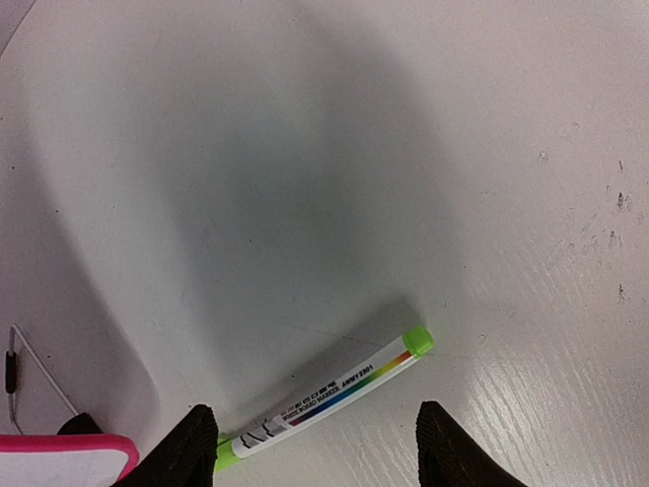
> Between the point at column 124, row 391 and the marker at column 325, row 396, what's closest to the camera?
Going with the marker at column 325, row 396.
